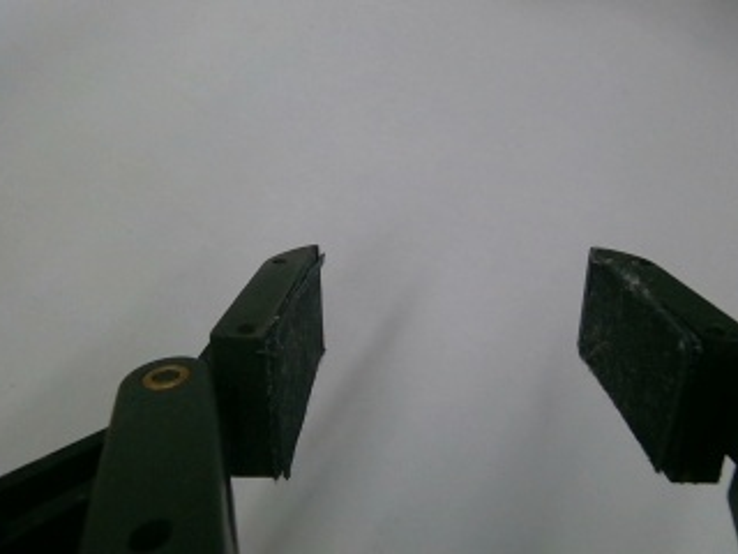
range to point 487,386	16 centimetres
range to point 575,220	20 centimetres
distance between point 510,446 and point 487,386	2 centimetres
Euclidean point 206,185–point 538,218	12 centimetres
point 559,197 → point 575,220 length	1 centimetre
sensor-to-point 538,218 distance	19 centimetres
point 342,245 depth estimate	18 centimetres
measured depth of point 510,446	16 centimetres
